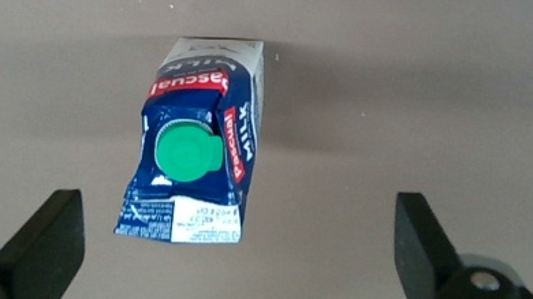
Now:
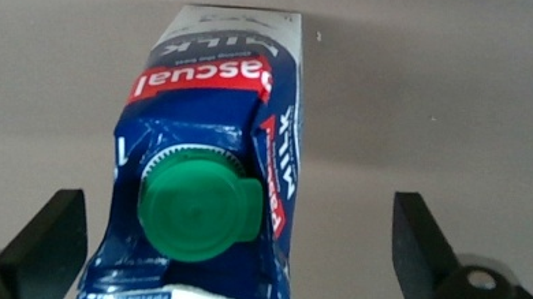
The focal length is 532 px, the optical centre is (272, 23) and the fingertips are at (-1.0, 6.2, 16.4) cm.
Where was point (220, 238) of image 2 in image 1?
[200, 168]
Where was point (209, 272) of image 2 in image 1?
[195, 188]
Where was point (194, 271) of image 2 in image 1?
[186, 188]
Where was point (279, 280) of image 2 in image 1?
[234, 193]
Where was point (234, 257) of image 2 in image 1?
[208, 179]
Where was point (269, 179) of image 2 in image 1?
[232, 144]
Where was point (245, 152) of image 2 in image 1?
[212, 122]
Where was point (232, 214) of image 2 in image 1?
[205, 155]
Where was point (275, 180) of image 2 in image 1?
[237, 147]
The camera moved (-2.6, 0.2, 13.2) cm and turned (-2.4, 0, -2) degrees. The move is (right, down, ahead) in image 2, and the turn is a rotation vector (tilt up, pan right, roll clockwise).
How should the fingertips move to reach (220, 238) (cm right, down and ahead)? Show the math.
Match in image 1: (200, 168)
Lens distortion: small
Corrected for the turn = (200, 168) rotated by (2.4, 0, 2) degrees = (196, 142)
Disparity in y = 142 - 238 = -96 px
Pixels from centre = 142 - 23 = 119 px
Depth = (focal length * move down - pixels from centre * move ahead) / disparity = (532 * 0.2 - 119 * 13.2) / (-96) = (106.4 - 1570.8) / (-96) = -1464.4 / (-96) = 15.3 cm
Right of the camera = (x - centre x) * depth / focal length = (220 - 272) * 15.3 / 532 = -1.5 cm
Down from the camera = (y - centre y) * depth / focal length = (238 - 23) * 15.3 / 532 = 6.2 cm
From the fingertips = (right, down, depth) - fingertips = (-1.5, 6.2, 15.3) - (-1.0, 6.2, 16.4) = (-0.5, 0.0, -1.1) cm
Is that point where the fingertips would close? yes
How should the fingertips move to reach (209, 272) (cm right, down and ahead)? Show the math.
Match in image 1: (195, 188)
Lens distortion: small
Corrected for the turn = (195, 188) rotated by (2.4, 0, 2) degrees = (191, 161)
Disparity in y = 161 - 272 = -111 px
Pixels from centre = 161 - 23 = 138 px
Depth = (focal length * move down - pixels from centre * move ahead) / disparity = (532 * 0.2 - 138 * 13.2) / (-111) = (106.4 - 1821.6) / (-111) = -1715.2 / (-111) = 15.5 cm
Right of the camera = (x - centre x) * depth / focal length = (209 - 272) * 15.5 / 532 = -1.8 cm
Down from the camera = (y - centre y) * depth / focal length = (272 - 23) * 15.5 / 532 = 7.3 cm
From the fingertips = (right, down, depth) - fingertips = (-1.8, 7.3, 15.5) - (-1.0, 6.2, 16.4) = (-0.8, 1.1, -0.9) cm
Is that point where the fingertips would close? yes
